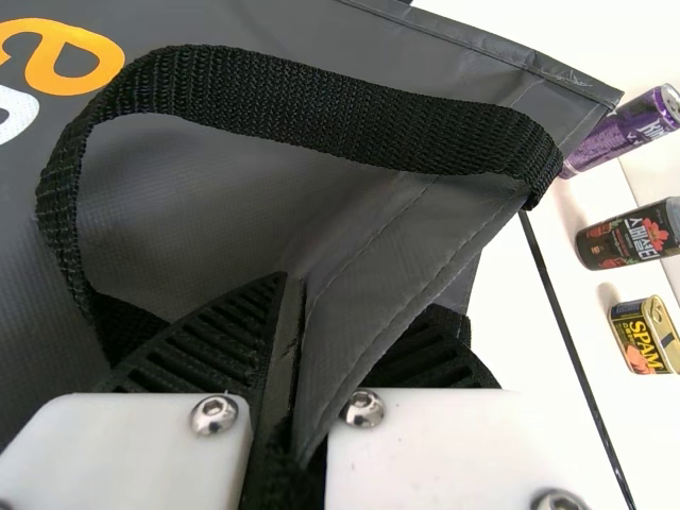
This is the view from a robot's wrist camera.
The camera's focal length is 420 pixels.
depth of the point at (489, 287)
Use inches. 18.3 in
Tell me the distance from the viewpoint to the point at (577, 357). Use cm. 50.0 cm
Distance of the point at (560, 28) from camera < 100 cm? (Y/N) Y
